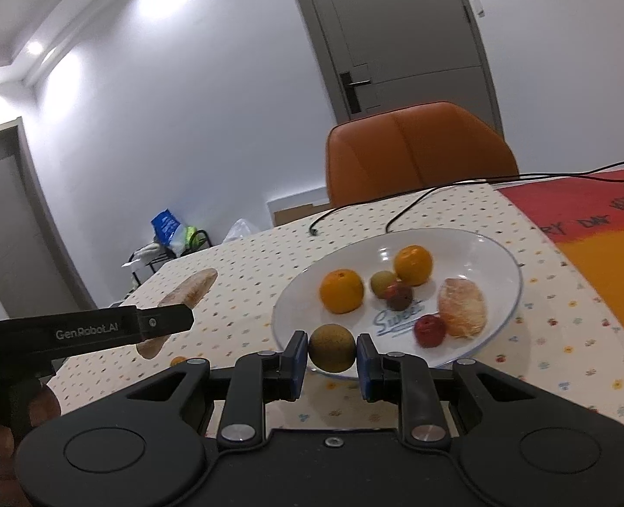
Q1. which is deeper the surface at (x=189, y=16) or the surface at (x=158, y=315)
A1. The surface at (x=189, y=16)

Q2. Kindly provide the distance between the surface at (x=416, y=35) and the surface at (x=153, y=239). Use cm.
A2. Around 208cm

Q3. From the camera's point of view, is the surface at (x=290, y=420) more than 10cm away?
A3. Yes

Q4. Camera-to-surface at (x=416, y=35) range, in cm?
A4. Around 133cm

